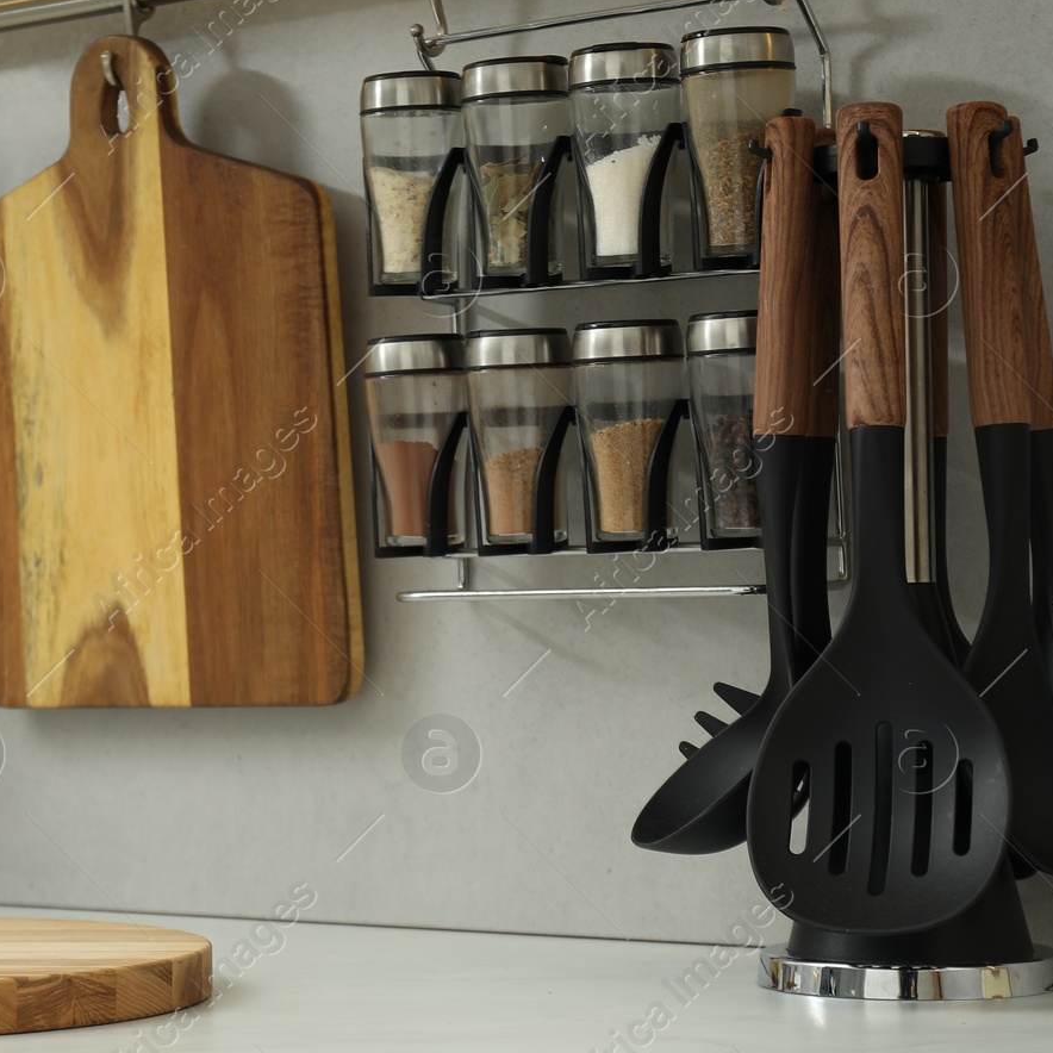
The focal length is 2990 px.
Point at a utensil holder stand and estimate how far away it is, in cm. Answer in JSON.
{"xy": [923, 957], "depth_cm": 126.7}
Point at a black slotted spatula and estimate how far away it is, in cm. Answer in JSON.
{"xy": [879, 656], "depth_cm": 126.3}
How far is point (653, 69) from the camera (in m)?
1.39
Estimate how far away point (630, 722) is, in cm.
146.8
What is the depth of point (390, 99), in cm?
145.9
